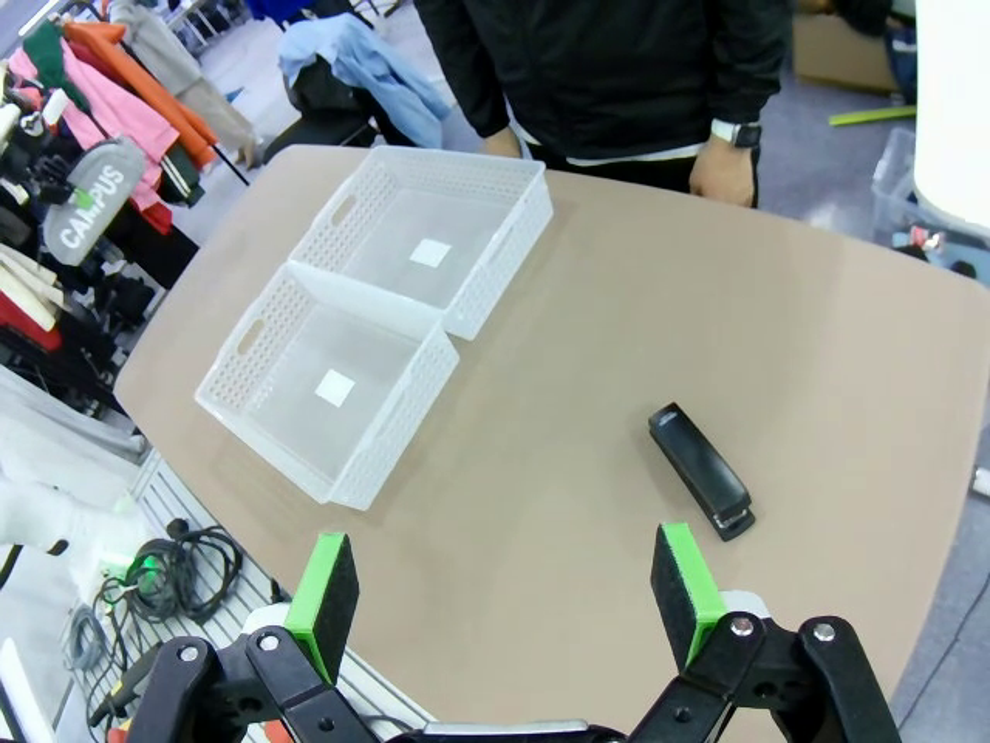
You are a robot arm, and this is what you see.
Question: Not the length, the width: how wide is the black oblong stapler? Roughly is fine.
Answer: 3 cm

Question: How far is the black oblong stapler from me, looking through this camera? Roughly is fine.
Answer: 40 cm

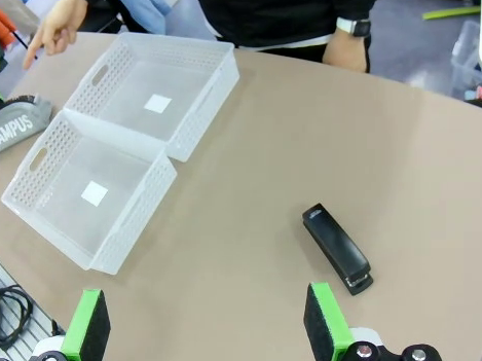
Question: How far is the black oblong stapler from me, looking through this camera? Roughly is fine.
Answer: 38 cm

